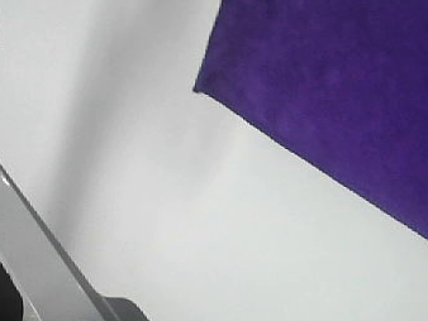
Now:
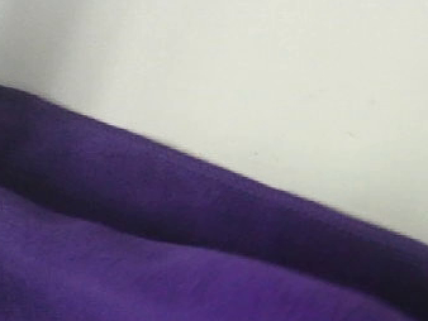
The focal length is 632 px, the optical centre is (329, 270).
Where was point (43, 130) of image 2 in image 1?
out of view
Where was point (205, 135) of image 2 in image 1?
out of view
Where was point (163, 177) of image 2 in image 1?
out of view
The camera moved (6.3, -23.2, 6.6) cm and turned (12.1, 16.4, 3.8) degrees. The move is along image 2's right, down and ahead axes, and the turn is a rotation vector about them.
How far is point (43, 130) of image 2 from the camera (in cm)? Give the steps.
In image 1: out of view, so can't triangulate
Depth ≈ 21.1 cm
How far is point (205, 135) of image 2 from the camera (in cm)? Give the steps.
In image 1: out of view, so can't triangulate
Depth ≈ 19.7 cm
